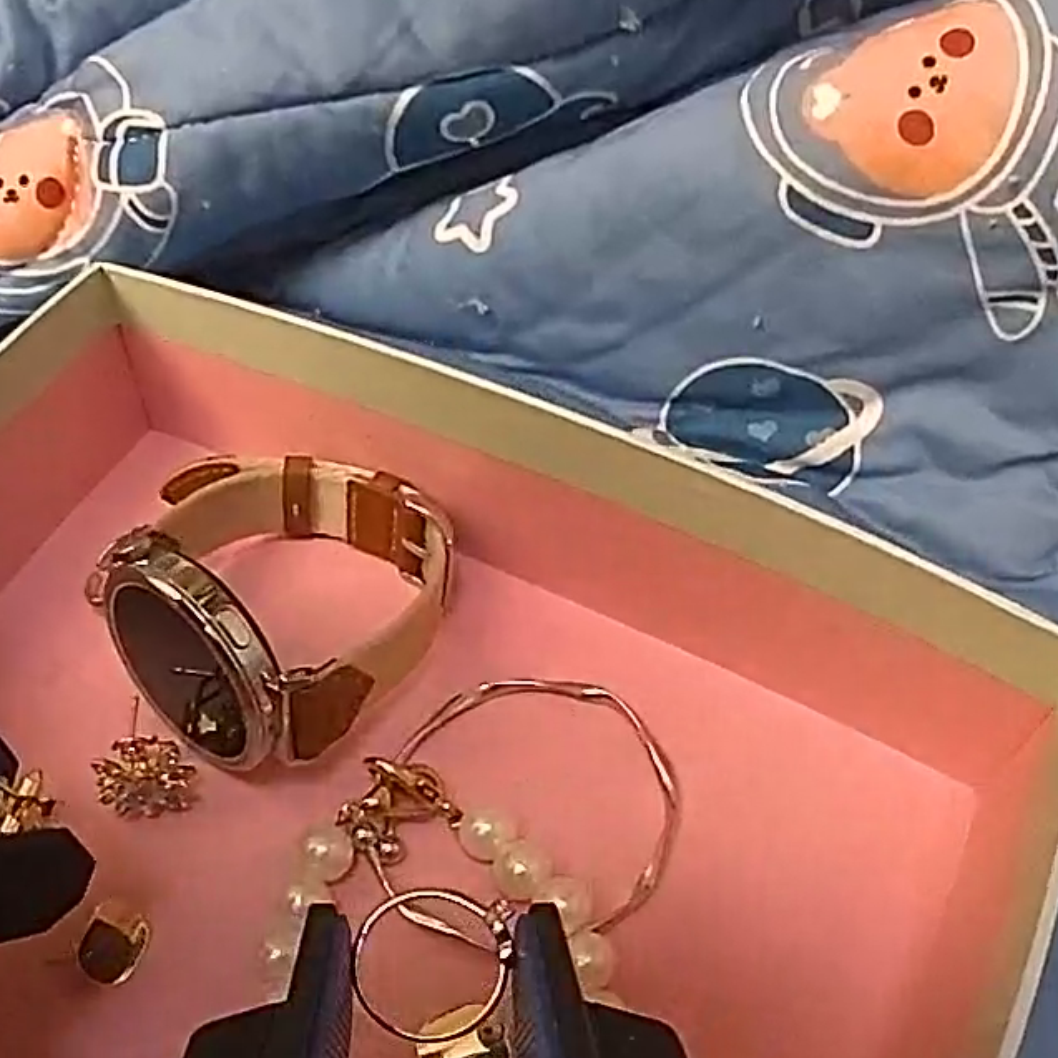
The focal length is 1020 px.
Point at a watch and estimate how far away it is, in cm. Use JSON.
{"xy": [193, 651], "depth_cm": 16.0}
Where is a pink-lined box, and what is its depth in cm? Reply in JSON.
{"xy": [876, 733], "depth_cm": 17.7}
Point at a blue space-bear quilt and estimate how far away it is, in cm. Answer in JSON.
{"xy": [969, 73], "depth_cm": 14.6}
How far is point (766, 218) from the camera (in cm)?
18.0
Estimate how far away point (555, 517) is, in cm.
18.0
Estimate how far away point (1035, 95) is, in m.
0.139
